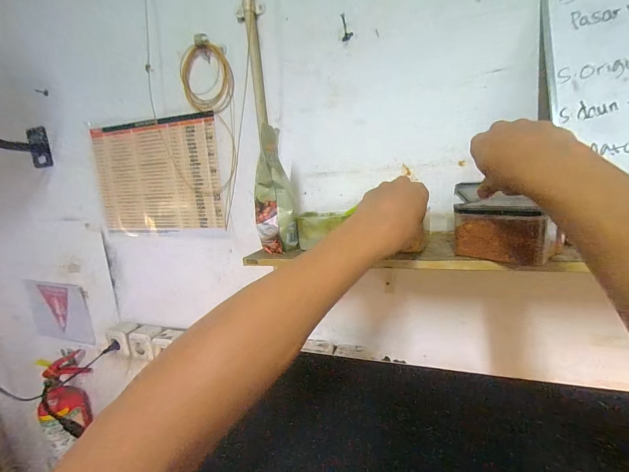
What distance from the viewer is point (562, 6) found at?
0.42 metres

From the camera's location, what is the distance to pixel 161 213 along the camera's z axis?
0.77 m

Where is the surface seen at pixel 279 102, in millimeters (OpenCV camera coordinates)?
(-73, -279, 594)

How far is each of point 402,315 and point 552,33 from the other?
20.87 inches

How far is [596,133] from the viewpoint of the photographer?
390 millimetres

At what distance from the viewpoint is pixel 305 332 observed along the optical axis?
0.23 m

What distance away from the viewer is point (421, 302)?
1.971 ft

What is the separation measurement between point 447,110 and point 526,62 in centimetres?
12.7

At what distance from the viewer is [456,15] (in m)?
0.47

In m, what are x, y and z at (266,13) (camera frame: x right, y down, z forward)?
(-0.095, -0.442, 0.564)

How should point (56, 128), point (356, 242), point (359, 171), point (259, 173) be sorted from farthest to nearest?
point (56, 128) → point (359, 171) → point (259, 173) → point (356, 242)

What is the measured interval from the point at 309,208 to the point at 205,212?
0.28 metres

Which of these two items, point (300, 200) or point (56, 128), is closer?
point (300, 200)

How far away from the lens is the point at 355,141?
22.35 inches

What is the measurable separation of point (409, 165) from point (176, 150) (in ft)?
1.79

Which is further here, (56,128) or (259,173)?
(56,128)

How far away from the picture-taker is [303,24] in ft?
1.80

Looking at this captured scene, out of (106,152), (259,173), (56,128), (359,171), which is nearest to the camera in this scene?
(259,173)

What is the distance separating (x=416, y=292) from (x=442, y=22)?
49.6 cm

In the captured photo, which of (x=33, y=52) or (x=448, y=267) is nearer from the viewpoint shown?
(x=448, y=267)

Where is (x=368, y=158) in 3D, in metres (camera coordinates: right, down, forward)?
(0.108, -0.155, 0.567)

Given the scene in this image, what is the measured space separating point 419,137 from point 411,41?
0.534 ft

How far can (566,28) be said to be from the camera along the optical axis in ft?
1.36
